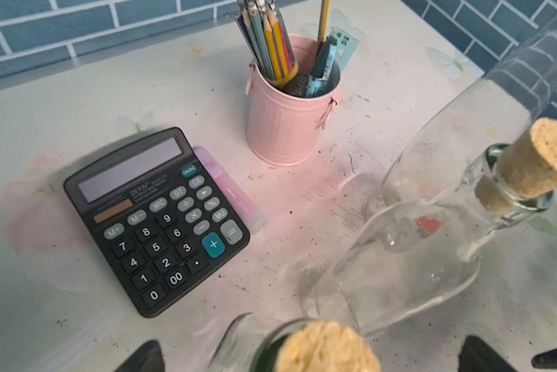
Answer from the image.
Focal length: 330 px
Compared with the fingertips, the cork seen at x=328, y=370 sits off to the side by 0.3cm to the right.
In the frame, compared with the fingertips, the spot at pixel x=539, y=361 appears lower.
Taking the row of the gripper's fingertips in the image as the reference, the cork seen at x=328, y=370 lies below it.
